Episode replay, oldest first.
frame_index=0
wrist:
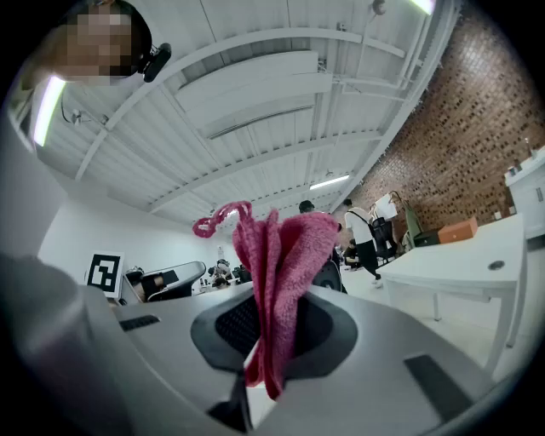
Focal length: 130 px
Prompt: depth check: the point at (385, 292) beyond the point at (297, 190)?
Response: no

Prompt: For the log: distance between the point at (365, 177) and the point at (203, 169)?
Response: ~13.9 ft

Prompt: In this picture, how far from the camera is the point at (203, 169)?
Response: Around 7.3 ft.

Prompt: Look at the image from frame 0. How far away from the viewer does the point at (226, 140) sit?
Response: Depth: 5.9 ft.

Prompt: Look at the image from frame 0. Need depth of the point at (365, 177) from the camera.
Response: 10.9 ft from the camera.

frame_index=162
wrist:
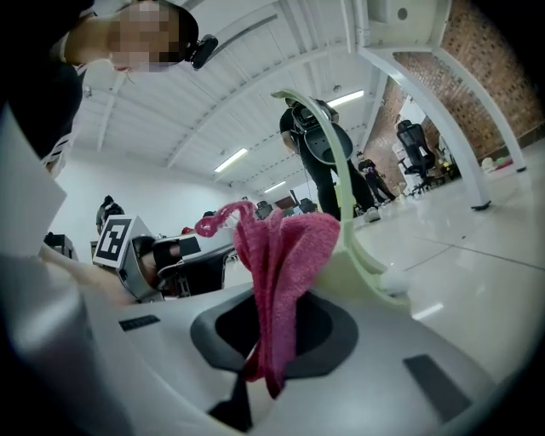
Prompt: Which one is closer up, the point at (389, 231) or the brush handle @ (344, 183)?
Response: It's the brush handle @ (344, 183).

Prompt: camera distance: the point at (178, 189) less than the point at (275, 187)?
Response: yes

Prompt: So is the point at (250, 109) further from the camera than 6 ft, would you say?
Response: yes

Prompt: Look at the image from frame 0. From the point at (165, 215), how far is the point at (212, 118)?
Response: It's about 10.5 ft.

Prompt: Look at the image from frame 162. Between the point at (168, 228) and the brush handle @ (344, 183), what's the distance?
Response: My estimate is 11.7 ft.

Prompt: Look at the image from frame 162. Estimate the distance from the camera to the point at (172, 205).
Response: About 9.1 ft.

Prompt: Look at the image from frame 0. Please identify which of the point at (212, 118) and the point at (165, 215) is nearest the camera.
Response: Closer: the point at (212, 118)

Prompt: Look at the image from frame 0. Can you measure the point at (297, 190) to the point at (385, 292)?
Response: Straight line: 11.0 ft.

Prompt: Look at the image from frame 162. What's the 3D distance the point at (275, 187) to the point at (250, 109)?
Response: Around 14.6 ft, point to point.

